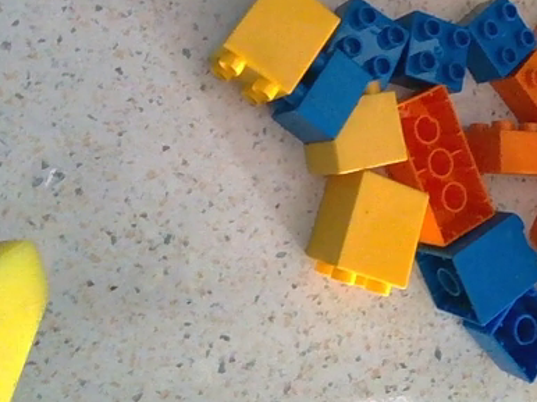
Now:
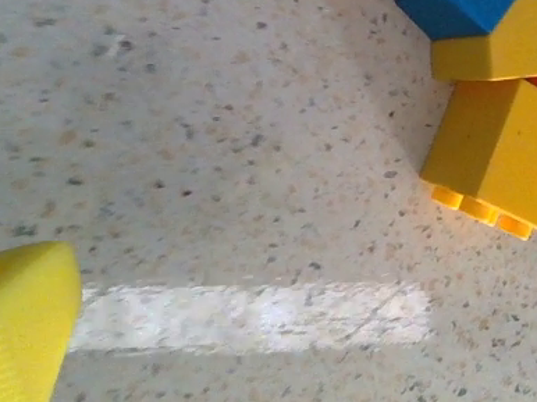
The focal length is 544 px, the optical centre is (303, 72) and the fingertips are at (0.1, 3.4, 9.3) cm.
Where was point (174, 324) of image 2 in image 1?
[109, 401]
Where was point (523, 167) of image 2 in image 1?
[373, 238]
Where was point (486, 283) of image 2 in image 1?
[373, 338]
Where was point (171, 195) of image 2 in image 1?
[100, 291]
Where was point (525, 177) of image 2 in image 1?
[376, 246]
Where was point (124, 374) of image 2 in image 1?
out of view
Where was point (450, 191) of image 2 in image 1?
[325, 263]
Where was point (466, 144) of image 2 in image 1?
[332, 224]
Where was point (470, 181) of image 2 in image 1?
[334, 254]
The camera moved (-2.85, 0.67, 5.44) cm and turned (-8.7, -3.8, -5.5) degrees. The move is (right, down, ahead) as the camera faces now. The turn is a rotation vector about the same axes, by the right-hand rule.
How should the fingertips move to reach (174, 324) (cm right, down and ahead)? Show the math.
In image 1: (109, 401)
Lens distortion: small
With the camera's turn undone = (109, 401) rotated by (8.7, 3.8, 5.5) degrees = (137, 275)
Shift in y = 275 − 324 = -49 px
Pixels from centre = 275 − 72 = 203 px
Depth = (focal length × move down − pixels from centre × move ahead) ÷ shift = (544 × 0.67 − 203 × 5.44) ÷ (-49) = (364.48 − 1104.32) ÷ (-49) = -739.84 ÷ (-49) = 15.1 cm
Right of the camera = (x − centre x) × depth ÷ focal length = (174 − 303) × 15.1 ÷ 544 = -3.6 cm
Down from the camera = (y − centre y) × depth ÷ focal length = (324 − 72) × 15.1 ÷ 544 = 7.0 cm
From the fingertips = (right, down, depth) − fingertips = (-3.6, 7.0, 15.1) − (0.1, 3.4, 9.3) = (-3.7, 3.6, 5.8) cm
Between the fingers? no
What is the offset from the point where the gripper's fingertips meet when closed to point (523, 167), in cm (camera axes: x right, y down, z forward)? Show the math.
In image 1: (373, 238)
Lens distortion: small
With the camera's turn undone = (373, 238) rotated by (8.7, 3.8, 5.5) degrees = (395, 160)
Shift in x = 395 − 523 = -128 px
Pixels from centre = 395 − 303 = 92 px
Depth = (focal length × move right − pixels from centre × move ahead) ÷ shift = (544 × (-2.85) − 92 × 5.44) ÷ (-128) = (-1550.4 − 500.48) ÷ (-128) = -2050.88 ÷ (-128) = 16.0 cm
Right of the camera = (x − centre x) × depth ÷ focal length = (523 − 303) × 16.0 ÷ 544 = 6.5 cm
Down from the camera = (y − centre y) × depth ÷ focal length = (167 − 72) × 16.0 ÷ 544 = 2.8 cm
From the fingertips = (right, down, depth) − fingertips = (6.5, 2.8, 16.0) − (0.1, 3.4, 9.3) = (6.4, -0.6, 6.7) cm
Between the fingers? no
